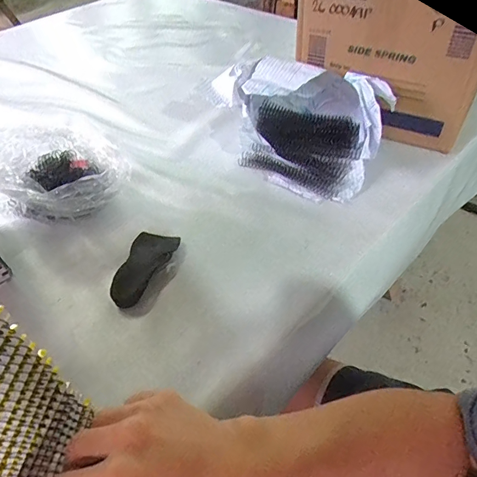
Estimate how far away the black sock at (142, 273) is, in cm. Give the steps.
Edge pixels: (174, 236), (119, 309)
Real size ≈ 11.6 cm
Size in the image = sqrt((174 - 119)^2 + (309 - 236)^2) = 91 px
Focal length ≈ 400 px
Depth = focal length * real size / size in the image = 400 * 11.6 / 91 = 51.0 cm
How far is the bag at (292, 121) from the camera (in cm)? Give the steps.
Edge pixels: (212, 97), (395, 97)
Real size ≈ 28.8 cm
Size in the image = 395 - 212 = 183 px
Depth = focal length * real size / size in the image = 400 * 28.8 / 183 = 63.0 cm
